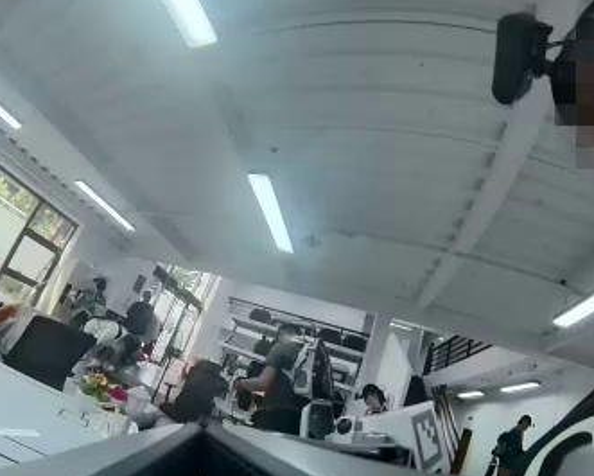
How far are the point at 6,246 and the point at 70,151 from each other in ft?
7.079

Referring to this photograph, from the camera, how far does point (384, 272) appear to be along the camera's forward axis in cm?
356.1

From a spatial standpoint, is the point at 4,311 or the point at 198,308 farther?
the point at 198,308

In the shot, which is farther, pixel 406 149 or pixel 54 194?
pixel 54 194

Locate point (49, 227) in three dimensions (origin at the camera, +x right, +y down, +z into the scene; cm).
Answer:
(-438.4, -42.8, 363.3)

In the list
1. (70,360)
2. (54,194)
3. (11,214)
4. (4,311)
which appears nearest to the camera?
(70,360)

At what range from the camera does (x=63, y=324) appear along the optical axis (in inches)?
43.15

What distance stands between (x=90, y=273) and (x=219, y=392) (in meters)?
3.302

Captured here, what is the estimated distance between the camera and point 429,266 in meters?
3.183

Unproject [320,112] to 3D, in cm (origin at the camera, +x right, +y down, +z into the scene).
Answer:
(19.5, -88.8, 198.8)

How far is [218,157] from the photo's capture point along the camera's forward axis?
2.580m

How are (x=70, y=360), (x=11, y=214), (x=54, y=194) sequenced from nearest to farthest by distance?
(x=70, y=360) < (x=11, y=214) < (x=54, y=194)

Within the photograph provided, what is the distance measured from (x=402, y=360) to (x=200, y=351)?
397.7cm

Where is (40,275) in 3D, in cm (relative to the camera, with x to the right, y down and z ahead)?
(-461.0, 49.5, 347.4)

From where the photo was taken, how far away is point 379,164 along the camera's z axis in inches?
88.86

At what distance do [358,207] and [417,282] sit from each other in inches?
58.20

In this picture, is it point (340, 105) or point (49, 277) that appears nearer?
point (340, 105)

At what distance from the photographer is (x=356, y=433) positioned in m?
0.238

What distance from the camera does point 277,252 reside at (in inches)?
154.42

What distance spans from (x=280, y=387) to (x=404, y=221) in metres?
1.878

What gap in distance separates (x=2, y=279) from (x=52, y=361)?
3802 mm

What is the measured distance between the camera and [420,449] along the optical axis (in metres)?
0.206

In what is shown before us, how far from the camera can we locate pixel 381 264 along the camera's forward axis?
3.457 metres
